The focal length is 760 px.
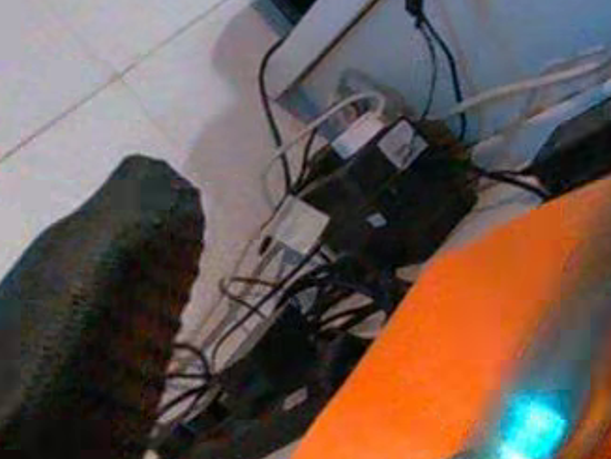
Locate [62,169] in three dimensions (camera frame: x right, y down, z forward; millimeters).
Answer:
(-247, -63, 787)

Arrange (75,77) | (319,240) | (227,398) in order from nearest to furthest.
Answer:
(227,398), (319,240), (75,77)

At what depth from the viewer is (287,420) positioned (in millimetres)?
552

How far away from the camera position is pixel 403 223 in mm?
639

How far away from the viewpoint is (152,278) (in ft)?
0.28

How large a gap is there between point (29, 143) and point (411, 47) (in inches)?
15.78

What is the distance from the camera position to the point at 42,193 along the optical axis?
0.78 m

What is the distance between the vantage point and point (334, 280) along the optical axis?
602mm

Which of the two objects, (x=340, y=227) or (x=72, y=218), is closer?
(x=72, y=218)

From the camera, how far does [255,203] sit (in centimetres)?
83.8

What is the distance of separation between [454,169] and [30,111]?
434mm

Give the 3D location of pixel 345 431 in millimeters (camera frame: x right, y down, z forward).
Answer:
(18, 87, 341)

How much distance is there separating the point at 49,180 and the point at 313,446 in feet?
1.75

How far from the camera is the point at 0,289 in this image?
74 mm

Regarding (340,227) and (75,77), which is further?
(75,77)

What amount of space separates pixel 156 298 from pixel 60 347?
0.02m

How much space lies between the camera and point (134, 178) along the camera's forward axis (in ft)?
0.30

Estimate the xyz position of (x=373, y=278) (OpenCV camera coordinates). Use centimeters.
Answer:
(5.3, 3.7, 60.0)

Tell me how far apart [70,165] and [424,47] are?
38.8cm

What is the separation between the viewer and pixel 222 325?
814mm

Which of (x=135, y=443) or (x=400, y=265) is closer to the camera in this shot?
(x=135, y=443)

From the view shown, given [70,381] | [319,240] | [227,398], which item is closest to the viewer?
[70,381]

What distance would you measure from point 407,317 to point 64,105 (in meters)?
0.55
